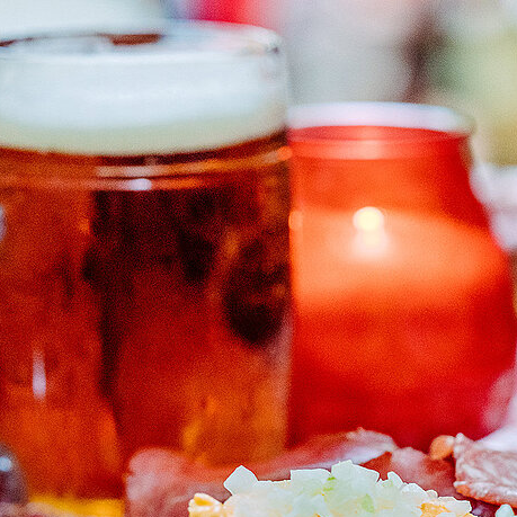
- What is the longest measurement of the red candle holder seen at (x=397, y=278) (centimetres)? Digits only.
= 11.4
